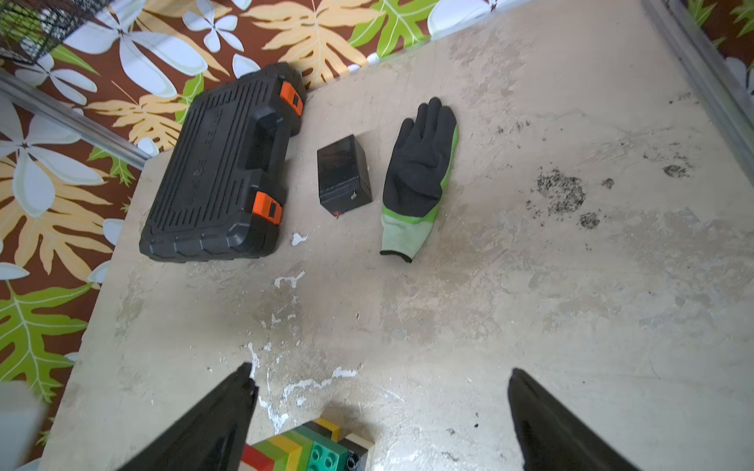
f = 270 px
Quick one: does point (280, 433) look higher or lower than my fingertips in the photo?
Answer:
lower
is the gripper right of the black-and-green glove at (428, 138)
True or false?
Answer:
false
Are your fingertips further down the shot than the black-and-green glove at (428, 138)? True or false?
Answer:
true
